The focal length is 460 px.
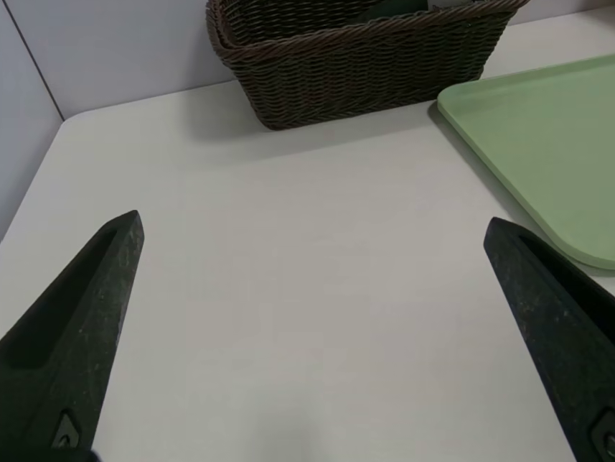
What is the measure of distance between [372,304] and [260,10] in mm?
403

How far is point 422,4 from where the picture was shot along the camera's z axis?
472 mm

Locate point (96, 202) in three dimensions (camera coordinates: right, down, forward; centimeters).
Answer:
(-20.1, -2.7, 42.8)

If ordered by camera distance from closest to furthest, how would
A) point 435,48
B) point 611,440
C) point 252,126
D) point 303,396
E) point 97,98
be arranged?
point 611,440, point 303,396, point 435,48, point 252,126, point 97,98

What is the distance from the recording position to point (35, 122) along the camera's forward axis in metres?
0.53

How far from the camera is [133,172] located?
0.46 meters

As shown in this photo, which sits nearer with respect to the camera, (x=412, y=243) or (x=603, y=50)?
(x=412, y=243)

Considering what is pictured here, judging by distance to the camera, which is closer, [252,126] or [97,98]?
[252,126]

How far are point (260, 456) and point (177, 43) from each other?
504 mm

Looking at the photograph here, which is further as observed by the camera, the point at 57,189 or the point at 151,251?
the point at 57,189

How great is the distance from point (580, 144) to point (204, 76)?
0.43 m

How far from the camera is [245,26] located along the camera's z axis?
0.55m

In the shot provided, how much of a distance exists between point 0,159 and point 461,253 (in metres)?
0.44

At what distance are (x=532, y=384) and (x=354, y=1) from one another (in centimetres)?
47.2

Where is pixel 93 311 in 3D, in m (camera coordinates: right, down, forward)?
(-0.041, 0.015, 0.085)

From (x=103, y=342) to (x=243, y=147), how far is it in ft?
1.30

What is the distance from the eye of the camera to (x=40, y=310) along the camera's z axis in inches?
3.18

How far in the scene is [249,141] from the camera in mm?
480

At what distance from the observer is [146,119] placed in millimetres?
553

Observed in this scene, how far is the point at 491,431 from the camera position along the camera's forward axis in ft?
0.75

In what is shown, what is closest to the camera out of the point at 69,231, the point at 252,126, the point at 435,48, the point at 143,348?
the point at 143,348

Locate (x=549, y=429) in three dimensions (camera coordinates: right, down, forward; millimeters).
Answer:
(116, 96, 227)

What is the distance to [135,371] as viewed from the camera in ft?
0.91
